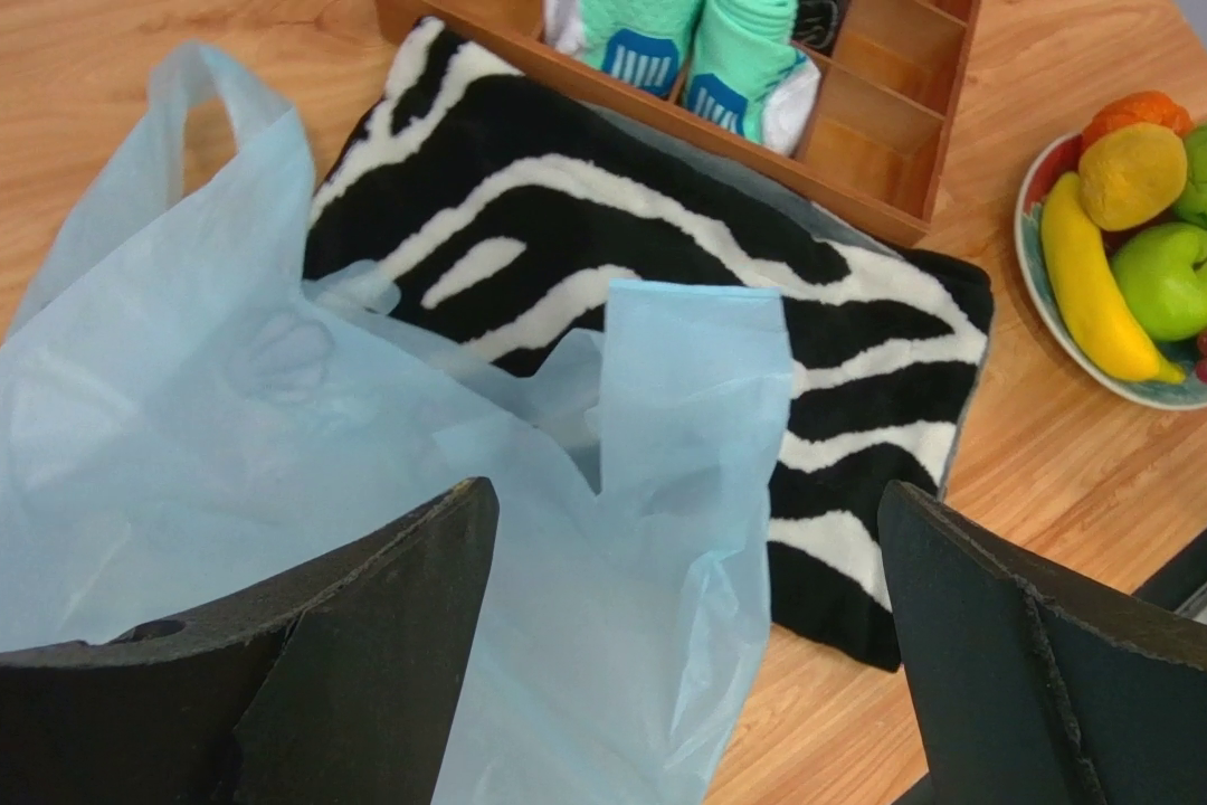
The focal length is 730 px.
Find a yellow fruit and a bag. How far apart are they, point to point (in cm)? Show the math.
Yellow fruit: pixel (1134, 160), depth ≈ 44.0 cm
Bag: pixel (216, 423), depth ≈ 31.2 cm
Offset in the image plane ≈ 50.4 cm
Depth offset = 44.0 - 31.2 = 12.8 cm
Straight-line distance = √(offset in the image plane² + depth offset²) = √(50.4² + 12.8²) = 52.0 cm
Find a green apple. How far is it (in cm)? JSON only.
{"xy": [1175, 266], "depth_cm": 45.4}
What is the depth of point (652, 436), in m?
0.27
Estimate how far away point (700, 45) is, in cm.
40.5
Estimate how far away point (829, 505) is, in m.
0.40
